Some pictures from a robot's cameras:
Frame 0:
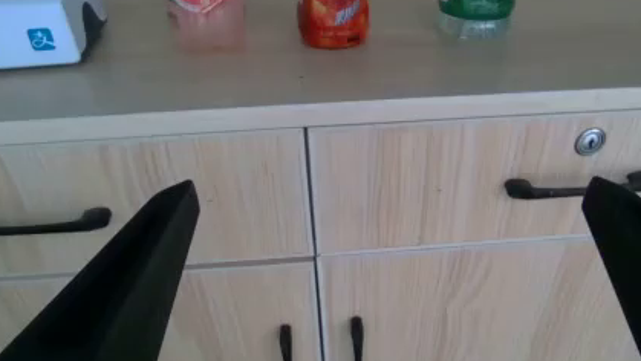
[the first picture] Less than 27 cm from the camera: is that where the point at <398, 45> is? No
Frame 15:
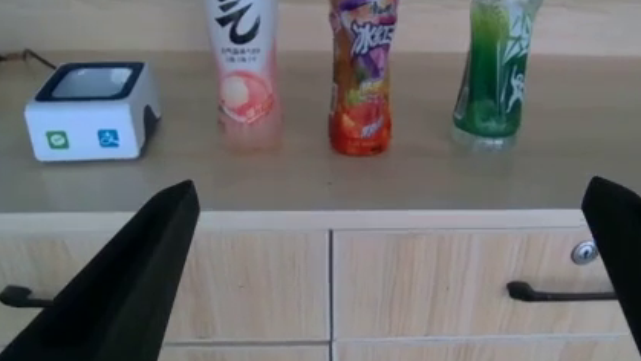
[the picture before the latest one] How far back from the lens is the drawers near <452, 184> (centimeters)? 37.9 cm
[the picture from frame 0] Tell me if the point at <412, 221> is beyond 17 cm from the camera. Yes
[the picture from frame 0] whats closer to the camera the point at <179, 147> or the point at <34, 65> The point at <179, 147>
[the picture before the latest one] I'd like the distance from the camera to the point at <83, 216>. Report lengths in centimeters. 39.0 cm
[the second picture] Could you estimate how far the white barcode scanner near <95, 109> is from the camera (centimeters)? 45.7 cm
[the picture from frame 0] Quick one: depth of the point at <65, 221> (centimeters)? 39.7 cm
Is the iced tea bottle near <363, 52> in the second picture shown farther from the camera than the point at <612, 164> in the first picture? Yes
